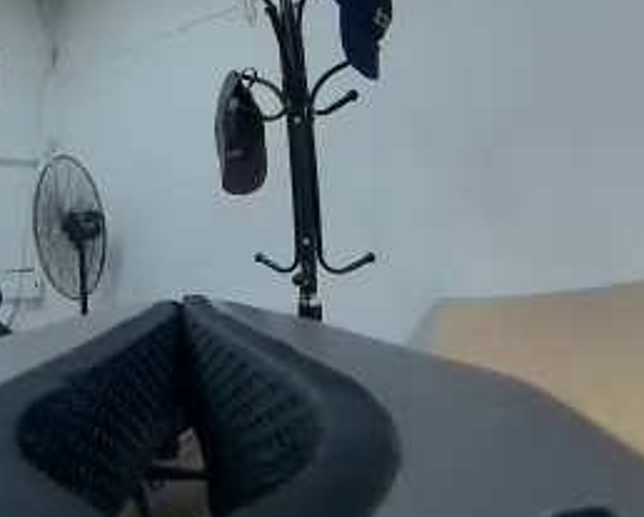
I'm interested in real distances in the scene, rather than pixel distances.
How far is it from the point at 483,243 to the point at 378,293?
0.455 metres

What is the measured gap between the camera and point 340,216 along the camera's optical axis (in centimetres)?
170.4

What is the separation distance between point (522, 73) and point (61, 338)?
5.610 feet

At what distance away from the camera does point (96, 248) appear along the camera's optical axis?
7.088 feet

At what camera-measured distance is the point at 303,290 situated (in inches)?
33.45

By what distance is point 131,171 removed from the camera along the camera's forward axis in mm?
2050

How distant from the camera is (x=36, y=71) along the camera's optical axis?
6.790 feet

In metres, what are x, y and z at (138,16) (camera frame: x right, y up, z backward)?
(-1.099, 1.494, -1.845)

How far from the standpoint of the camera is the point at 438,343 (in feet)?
4.208

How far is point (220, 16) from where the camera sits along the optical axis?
5.552 ft

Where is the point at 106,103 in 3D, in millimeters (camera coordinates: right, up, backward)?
(-1373, 947, -2033)

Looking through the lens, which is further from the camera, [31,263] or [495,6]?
[31,263]

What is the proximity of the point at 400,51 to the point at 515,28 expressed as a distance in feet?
1.562

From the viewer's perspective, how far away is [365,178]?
1.643 metres

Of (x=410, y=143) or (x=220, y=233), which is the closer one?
(x=410, y=143)

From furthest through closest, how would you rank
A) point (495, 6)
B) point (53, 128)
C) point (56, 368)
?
point (53, 128), point (495, 6), point (56, 368)

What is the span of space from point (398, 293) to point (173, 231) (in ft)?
3.865

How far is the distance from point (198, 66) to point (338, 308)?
141.6cm

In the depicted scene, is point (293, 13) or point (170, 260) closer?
point (293, 13)

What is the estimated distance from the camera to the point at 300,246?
831 millimetres

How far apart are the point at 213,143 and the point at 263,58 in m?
0.513

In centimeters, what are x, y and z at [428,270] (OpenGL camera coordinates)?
(41.9, -5.8, -163.9)

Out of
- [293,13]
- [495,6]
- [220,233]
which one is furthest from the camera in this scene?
[220,233]
